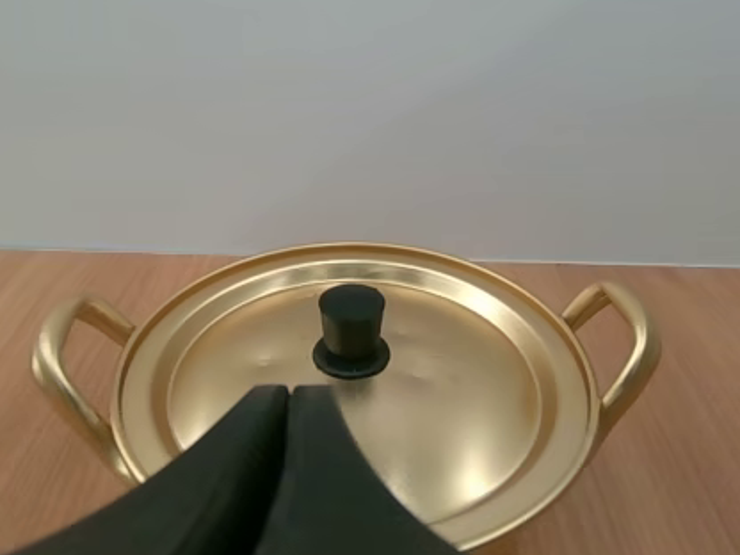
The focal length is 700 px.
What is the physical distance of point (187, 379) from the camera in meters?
0.250

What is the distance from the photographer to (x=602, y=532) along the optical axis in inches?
10.92

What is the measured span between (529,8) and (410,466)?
0.859ft

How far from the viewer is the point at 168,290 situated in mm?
413

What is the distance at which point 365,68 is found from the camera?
0.380 metres

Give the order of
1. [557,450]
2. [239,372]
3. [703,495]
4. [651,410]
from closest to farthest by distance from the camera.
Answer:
[557,450] < [239,372] < [703,495] < [651,410]

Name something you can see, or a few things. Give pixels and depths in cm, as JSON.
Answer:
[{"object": "black knob", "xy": [353, 328], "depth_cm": 23.1}]

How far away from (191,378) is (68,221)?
23.7 cm

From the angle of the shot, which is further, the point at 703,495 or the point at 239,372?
the point at 703,495

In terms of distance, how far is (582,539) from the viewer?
27.5 centimetres

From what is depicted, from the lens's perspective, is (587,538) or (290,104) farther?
(290,104)

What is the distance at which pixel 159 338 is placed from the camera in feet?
0.858

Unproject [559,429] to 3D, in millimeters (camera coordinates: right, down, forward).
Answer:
(61, 49, 227)

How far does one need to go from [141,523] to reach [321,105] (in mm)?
344

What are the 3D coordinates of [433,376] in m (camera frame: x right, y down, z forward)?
(0.022, 0.034, 0.243)

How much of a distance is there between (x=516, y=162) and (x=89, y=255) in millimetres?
275

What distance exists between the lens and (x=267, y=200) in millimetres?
427

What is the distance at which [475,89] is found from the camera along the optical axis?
0.387 meters
